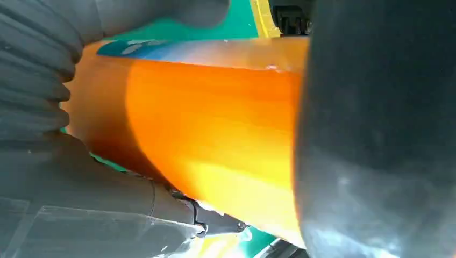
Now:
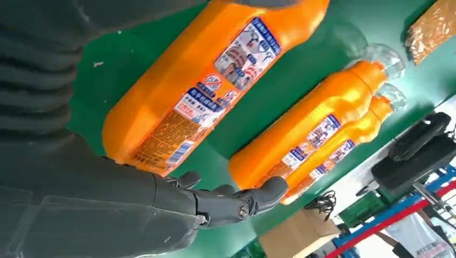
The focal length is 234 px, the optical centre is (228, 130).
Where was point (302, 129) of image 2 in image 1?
out of view
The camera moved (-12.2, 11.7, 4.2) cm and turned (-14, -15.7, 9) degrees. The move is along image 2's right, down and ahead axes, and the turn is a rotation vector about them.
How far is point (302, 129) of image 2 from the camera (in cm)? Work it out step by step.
Same point in image 1: out of view, so can't triangulate
Estimated depth ≈ 33.1 cm
